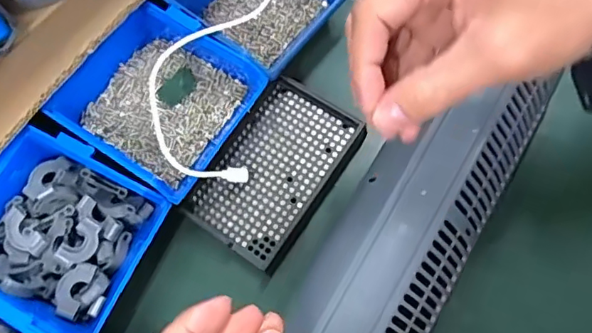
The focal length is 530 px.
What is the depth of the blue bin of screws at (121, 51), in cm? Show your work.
Edge pixels: (89, 54), (218, 150)
Actual span ≈ 12.7 cm
Span in the image = √((218 - 89)² + (150 - 54)²) = 161 px
Distance = focal length · actual span / span in the image = 530 · 12.7 / 161 = 41.8 cm
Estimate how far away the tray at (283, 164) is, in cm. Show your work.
Edge pixels: (324, 100), (223, 243)
Actual span ≈ 13.4 cm
Span in the image = √((324 - 223)² + (243 - 100)²) = 175 px
Distance = focal length · actual span / span in the image = 530 · 13.4 / 175 = 40.6 cm
